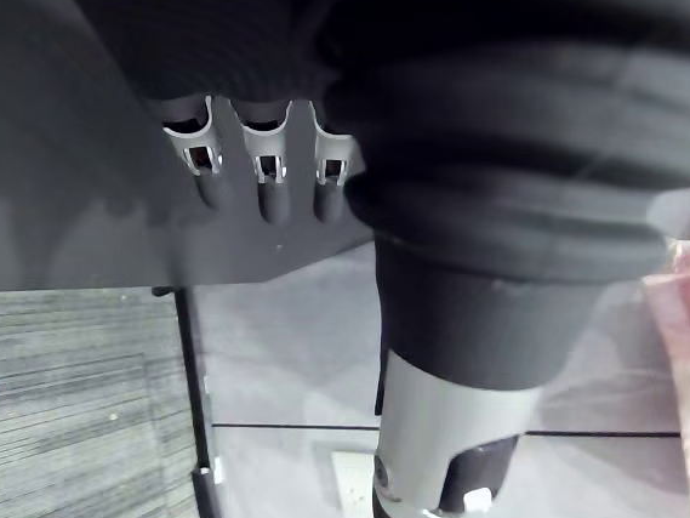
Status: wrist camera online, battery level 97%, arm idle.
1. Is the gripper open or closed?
Can't tell from this view
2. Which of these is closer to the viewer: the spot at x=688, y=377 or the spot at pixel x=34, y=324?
the spot at x=688, y=377
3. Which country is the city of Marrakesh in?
Morocco
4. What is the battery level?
97%
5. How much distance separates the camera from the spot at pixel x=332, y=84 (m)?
0.062 m
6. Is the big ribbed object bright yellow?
No, the big ribbed object is black.
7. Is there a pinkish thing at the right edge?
Yes, something pinkish is partly visible at the right edge.
